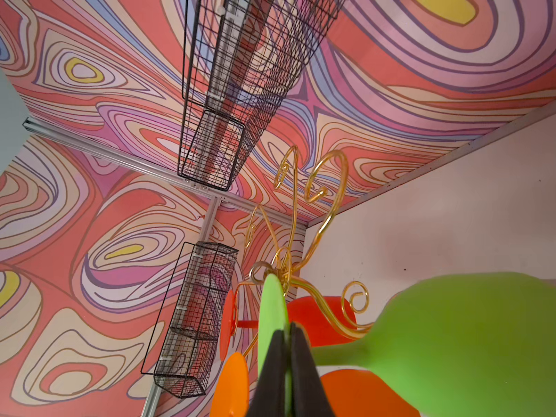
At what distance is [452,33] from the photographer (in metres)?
0.310

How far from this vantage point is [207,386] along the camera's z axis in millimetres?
703

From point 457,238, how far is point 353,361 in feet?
1.309

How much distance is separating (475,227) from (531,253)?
0.255 feet

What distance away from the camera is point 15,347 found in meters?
0.603

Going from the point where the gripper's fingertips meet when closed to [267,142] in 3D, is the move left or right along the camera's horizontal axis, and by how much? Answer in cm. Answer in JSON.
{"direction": "left", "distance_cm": 3.1}

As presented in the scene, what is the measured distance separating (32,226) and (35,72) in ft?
1.242

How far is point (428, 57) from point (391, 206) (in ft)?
0.991

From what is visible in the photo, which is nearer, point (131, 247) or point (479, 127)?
point (479, 127)

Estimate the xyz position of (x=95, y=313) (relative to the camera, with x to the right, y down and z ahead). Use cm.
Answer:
(-51.1, 27.5, 67.6)

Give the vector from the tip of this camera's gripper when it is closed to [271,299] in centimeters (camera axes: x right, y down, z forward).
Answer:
(-0.7, -0.6, 2.7)

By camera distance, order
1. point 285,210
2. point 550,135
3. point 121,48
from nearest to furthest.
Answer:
point 550,135 < point 121,48 < point 285,210

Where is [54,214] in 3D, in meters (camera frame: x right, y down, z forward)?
(-0.648, 0.016, 0.702)

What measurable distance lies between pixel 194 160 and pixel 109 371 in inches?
23.33

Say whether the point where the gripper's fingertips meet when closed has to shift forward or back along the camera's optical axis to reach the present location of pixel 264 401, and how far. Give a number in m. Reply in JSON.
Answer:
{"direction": "back", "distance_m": 0.034}

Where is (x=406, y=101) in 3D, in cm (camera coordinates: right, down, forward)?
(23.2, -17.9, 41.1)

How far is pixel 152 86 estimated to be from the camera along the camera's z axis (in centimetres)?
52.8

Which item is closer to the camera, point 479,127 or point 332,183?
point 479,127

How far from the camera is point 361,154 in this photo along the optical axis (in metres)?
0.555

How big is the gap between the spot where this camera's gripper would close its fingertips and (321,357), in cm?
1.6

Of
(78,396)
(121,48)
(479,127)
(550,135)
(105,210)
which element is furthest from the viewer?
(105,210)

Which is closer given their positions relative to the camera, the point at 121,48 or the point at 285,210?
the point at 121,48

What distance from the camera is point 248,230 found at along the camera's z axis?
90.0 centimetres

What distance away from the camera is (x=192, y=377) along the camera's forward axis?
66.9 cm

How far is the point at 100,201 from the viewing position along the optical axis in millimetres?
751

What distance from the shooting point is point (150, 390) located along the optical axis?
65.7 centimetres

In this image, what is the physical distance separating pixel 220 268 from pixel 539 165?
0.796 meters
